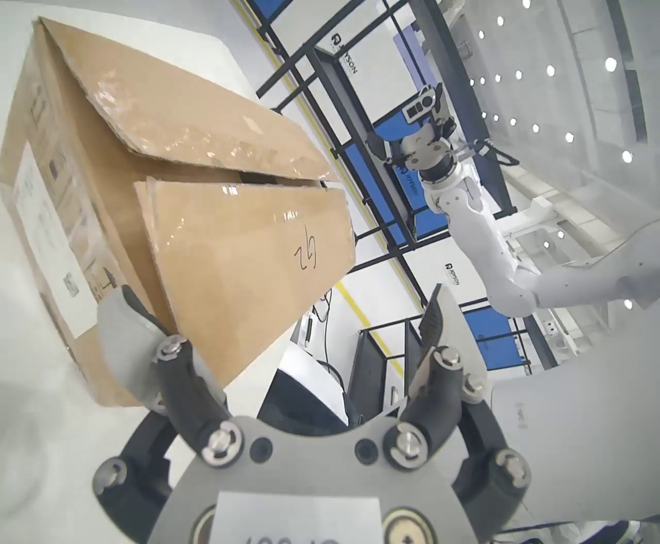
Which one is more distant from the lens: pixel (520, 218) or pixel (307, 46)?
pixel (520, 218)
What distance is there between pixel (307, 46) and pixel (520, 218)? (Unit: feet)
19.3
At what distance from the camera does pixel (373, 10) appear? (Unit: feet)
6.7
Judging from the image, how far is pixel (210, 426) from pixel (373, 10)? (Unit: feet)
10.4
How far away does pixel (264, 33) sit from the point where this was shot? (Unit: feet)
7.7
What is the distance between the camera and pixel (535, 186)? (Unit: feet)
15.8
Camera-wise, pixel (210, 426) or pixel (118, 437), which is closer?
pixel (210, 426)
